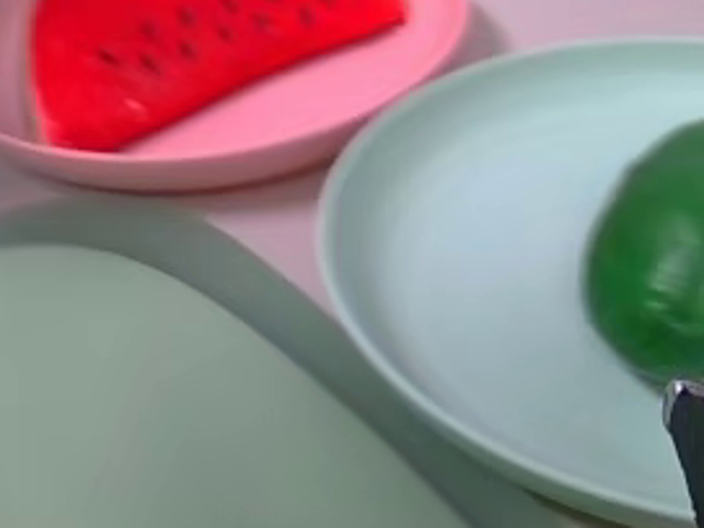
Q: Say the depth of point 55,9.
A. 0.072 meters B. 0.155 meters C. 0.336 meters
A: C.
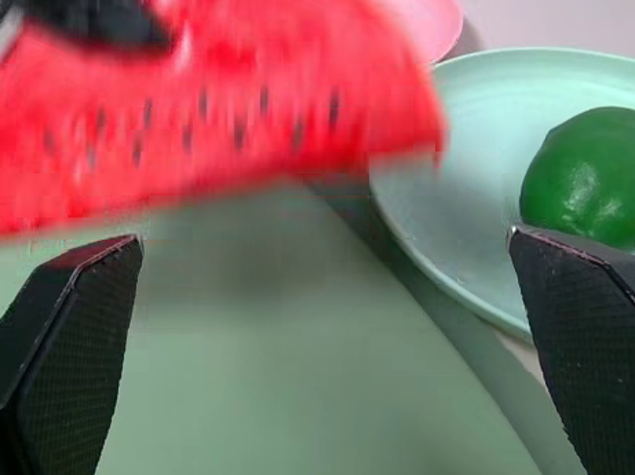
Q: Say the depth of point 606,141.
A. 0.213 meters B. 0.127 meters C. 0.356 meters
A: A.
